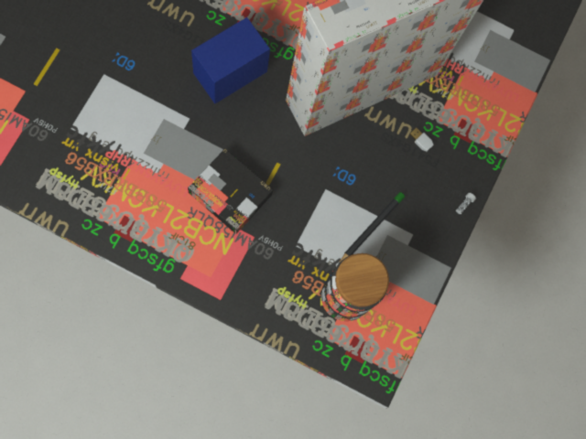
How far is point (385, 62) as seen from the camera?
40.48 inches

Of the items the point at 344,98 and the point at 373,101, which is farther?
the point at 373,101

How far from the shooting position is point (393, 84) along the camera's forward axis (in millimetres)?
1134

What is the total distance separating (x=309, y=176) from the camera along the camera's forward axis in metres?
1.153

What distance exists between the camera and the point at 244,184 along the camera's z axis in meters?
1.114

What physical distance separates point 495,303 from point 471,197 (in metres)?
0.820

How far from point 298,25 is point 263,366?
86.6cm

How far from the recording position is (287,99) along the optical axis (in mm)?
1159

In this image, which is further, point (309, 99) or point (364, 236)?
point (364, 236)

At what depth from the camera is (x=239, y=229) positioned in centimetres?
111.7

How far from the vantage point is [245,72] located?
113.0cm

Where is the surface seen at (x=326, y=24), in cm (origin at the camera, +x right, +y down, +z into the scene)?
(3.4, -19.9, 90.2)

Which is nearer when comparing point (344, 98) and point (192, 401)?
point (344, 98)

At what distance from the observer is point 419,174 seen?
116.5 centimetres

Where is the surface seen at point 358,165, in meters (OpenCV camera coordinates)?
(0.086, -0.071, 1.161)

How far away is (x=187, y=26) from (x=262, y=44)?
135 millimetres

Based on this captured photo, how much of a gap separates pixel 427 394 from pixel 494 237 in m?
0.378
